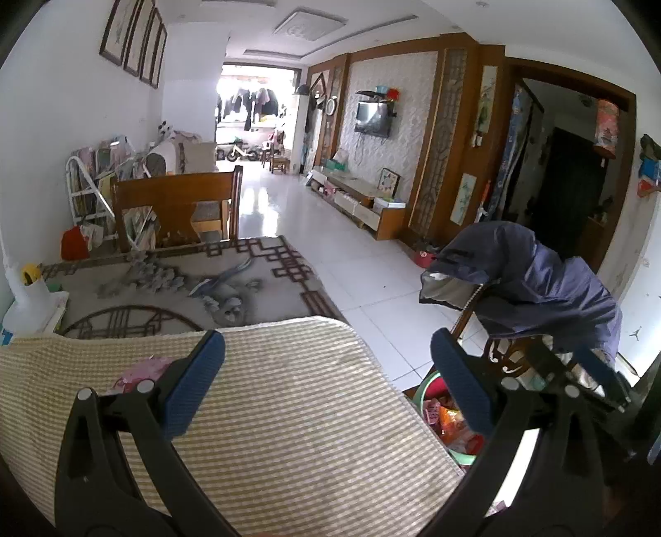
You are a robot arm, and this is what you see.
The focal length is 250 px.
Point to a grey patterned cloth, then give the depth in m.
(x=165, y=285), 0.49 meters

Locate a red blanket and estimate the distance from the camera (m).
not found

